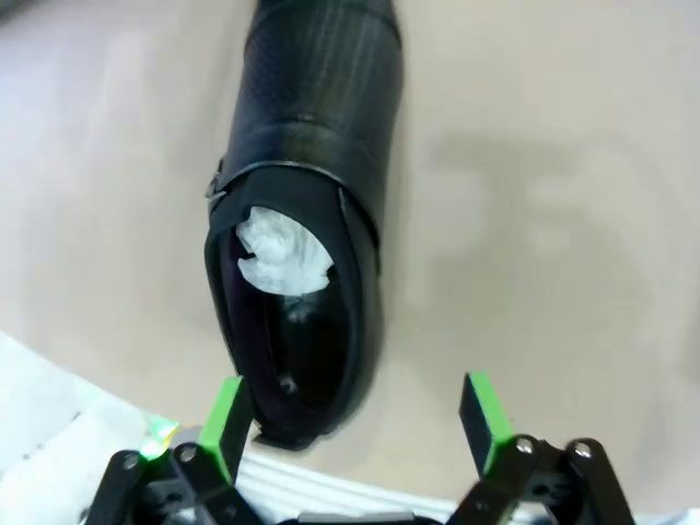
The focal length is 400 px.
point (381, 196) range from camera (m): 0.182
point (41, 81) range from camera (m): 0.274
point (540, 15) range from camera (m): 0.175
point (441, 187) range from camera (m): 0.217
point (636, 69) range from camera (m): 0.167
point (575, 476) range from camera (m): 0.077
